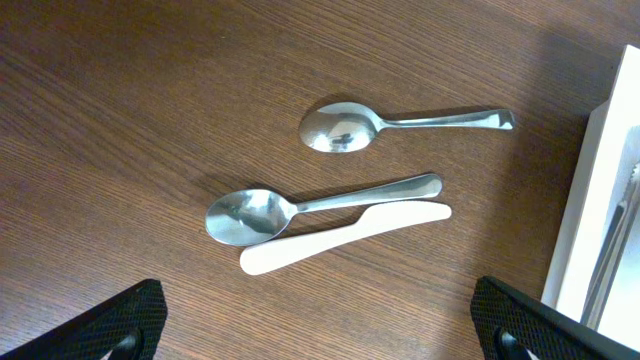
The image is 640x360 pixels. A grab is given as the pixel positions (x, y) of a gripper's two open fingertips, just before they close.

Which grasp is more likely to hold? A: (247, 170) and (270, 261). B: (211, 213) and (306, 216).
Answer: A

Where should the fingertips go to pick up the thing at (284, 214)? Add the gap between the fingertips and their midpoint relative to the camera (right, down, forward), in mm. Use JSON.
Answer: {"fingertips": [[246, 177], [265, 255]], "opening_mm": 62, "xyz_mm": [-51, 27, 254]}

